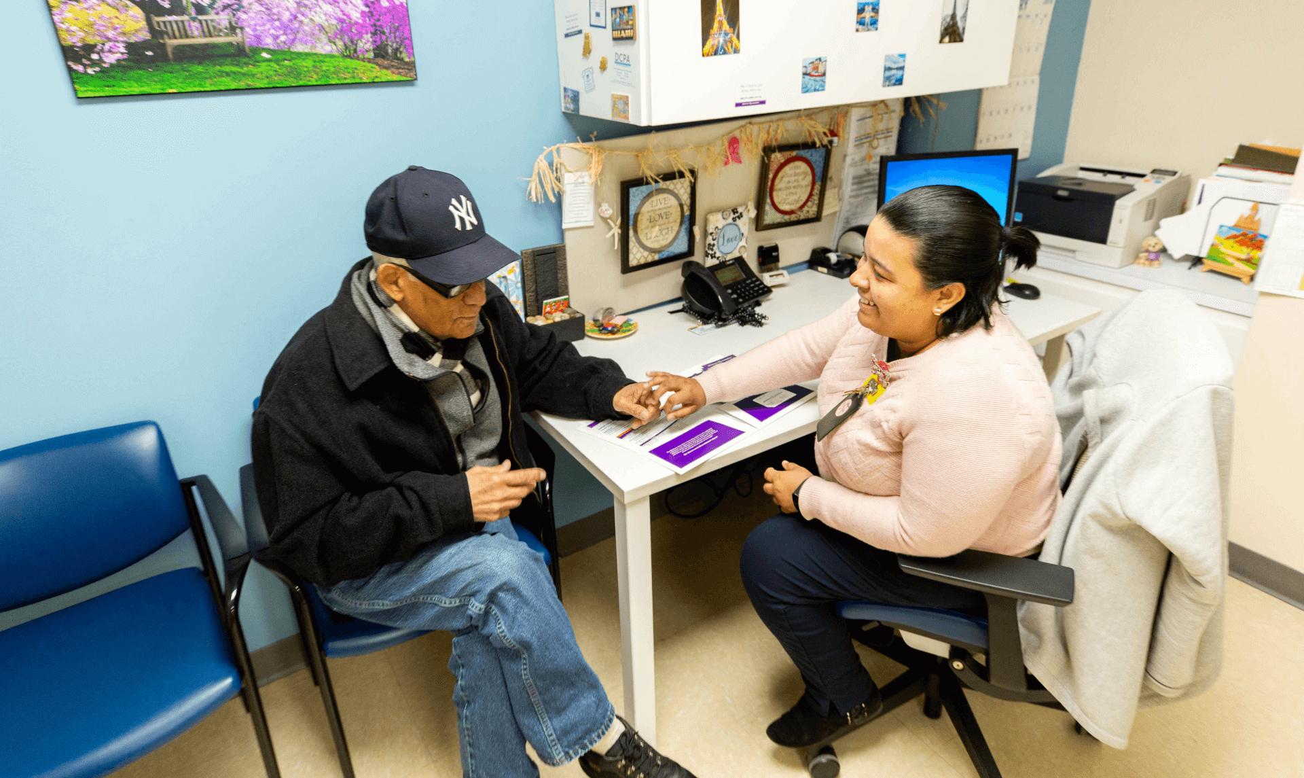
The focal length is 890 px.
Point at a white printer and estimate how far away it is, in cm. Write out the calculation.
Position in the image: (1098, 209)
Endpoints: (1015, 217), (1184, 201)
Size in the image = √((1184 − 1015)² + (217 − 201)²) = 170 px
Actual size ≈ 46.7 cm
Distance from the camera = focal length × actual size ÷ size in the image = 890 × 46.7 ÷ 170 = 244.5 cm
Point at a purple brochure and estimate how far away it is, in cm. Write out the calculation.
Position in the image: (695, 444)
Endpoints: (659, 458), (741, 430)
Size in the image = √((741 − 659)² + (458 − 430)²) = 87 px
Actual size ≈ 15.7 cm
Distance from the camera = focal length × actual size ÷ size in the image = 890 × 15.7 ÷ 87 = 160.6 cm
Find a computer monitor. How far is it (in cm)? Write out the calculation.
Position in the image: (955, 172)
Endpoints: (879, 171), (1013, 178)
Size in the image = √((1013 − 879)² + (178 − 171)²) = 134 px
Actual size ≈ 33.0 cm
Distance from the camera = focal length × actual size ÷ size in the image = 890 × 33.0 ÷ 134 = 219.2 cm
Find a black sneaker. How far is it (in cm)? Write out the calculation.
Position in the image: (819, 725)
Endpoints: (766, 734), (881, 708)
Size in the image = √((881 − 766)² + (734 − 708)²) = 118 px
Actual size ≈ 23.1 cm
Distance from the camera = focal length × actual size ÷ size in the image = 890 × 23.1 ÷ 118 = 174.2 cm
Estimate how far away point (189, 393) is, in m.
1.72
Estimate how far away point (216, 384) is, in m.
1.74
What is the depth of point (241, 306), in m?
1.71
